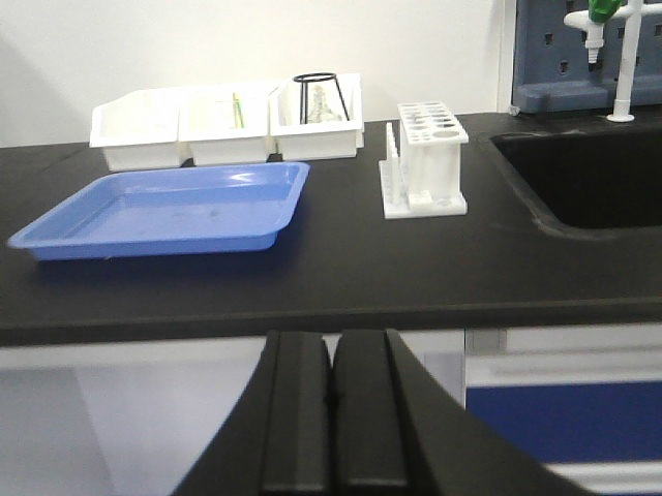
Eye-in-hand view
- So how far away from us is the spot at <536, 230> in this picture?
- Roughly 559 mm.
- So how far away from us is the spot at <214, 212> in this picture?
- Roughly 695 mm.
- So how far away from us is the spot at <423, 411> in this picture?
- Roughly 86 mm.
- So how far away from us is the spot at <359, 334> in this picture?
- Roughly 117 mm.
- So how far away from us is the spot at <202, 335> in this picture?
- Roughly 472 mm.
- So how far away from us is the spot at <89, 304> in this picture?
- Roughly 505 mm.
